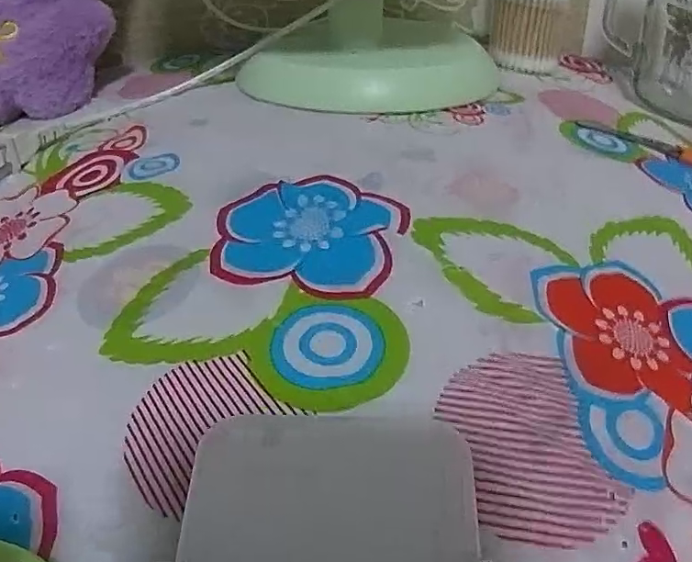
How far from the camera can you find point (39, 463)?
13.9 cm

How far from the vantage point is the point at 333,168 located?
0.26m

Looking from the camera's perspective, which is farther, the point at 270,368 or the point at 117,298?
the point at 117,298

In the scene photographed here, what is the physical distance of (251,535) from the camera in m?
0.09

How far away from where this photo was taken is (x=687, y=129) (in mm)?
337

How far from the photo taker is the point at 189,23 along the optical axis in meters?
0.44

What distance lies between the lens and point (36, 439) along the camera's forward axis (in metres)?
0.15

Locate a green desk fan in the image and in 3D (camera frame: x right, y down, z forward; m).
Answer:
(364, 53), at (0.012, -0.144, 0.336)

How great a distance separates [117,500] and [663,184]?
28.6cm

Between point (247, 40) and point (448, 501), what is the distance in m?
0.44

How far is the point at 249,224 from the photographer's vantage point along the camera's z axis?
0.739ft

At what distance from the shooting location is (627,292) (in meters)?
0.19

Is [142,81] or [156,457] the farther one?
[142,81]

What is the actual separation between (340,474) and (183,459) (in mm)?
57

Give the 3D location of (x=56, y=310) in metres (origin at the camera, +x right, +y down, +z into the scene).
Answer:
(-0.107, 0.006, 0.191)

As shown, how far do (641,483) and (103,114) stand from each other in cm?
35.7

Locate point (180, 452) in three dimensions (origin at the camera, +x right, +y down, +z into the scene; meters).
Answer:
(-0.045, 0.045, 0.142)

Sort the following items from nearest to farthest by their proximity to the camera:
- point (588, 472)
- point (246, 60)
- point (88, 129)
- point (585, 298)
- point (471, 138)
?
point (588, 472) → point (585, 298) → point (471, 138) → point (88, 129) → point (246, 60)
